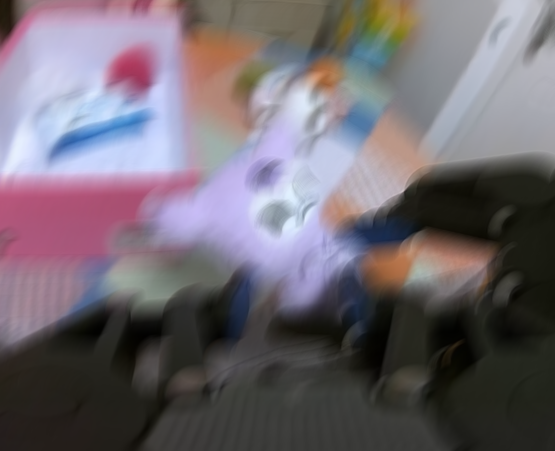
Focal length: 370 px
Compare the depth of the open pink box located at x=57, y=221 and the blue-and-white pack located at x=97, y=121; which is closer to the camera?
open pink box

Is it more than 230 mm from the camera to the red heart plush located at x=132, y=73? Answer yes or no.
Yes.

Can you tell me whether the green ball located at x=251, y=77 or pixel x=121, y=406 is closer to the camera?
pixel x=121, y=406

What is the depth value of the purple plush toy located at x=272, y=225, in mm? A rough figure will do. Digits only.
152

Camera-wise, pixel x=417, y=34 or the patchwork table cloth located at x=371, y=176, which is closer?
patchwork table cloth located at x=371, y=176

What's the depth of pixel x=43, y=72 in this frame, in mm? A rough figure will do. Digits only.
340

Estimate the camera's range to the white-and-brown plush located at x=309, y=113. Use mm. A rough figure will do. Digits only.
428

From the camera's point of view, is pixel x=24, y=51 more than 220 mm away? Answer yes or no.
Yes.

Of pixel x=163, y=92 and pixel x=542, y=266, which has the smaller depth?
pixel x=542, y=266

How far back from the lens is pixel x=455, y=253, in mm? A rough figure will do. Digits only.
422

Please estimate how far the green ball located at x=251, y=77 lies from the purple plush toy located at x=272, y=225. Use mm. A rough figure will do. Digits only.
389

